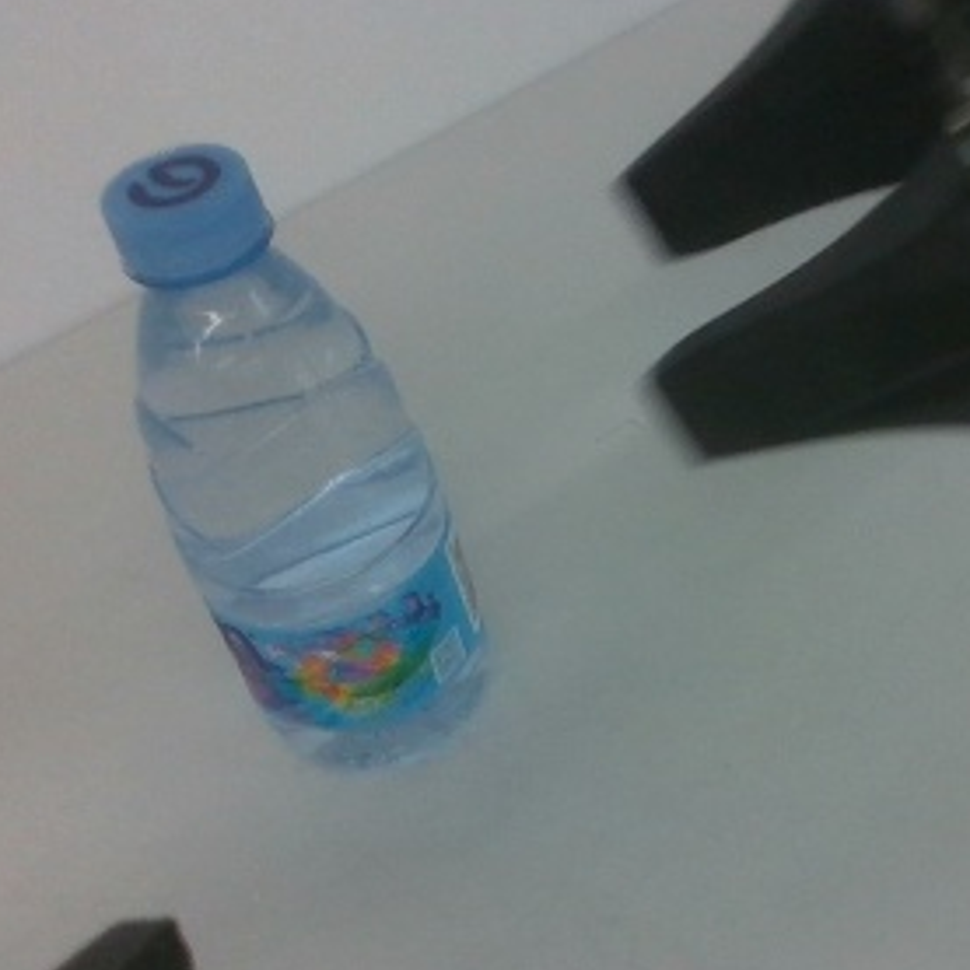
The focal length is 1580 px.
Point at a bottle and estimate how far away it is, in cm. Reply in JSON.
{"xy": [295, 485], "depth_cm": 35.8}
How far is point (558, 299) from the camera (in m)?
0.585
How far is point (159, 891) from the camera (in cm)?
41.3
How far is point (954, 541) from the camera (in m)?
0.453
